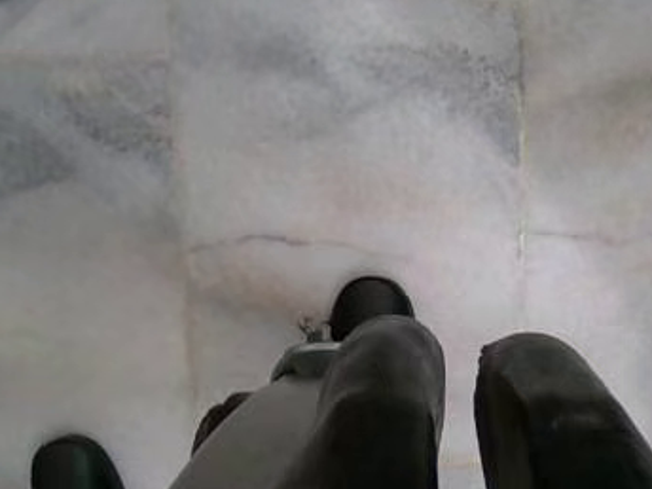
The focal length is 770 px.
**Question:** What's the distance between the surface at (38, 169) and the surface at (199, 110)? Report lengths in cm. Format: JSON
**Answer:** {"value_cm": 13.9}

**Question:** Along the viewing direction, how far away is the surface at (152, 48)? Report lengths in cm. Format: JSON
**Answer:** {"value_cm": 64.7}

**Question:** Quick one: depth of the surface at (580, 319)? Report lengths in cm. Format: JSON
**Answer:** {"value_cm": 62.2}

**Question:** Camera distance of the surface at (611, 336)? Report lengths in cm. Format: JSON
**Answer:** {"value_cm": 62.1}

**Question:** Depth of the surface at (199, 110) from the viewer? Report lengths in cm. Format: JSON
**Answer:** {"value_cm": 64.5}

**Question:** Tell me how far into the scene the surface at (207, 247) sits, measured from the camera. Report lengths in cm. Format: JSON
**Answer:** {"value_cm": 64.4}

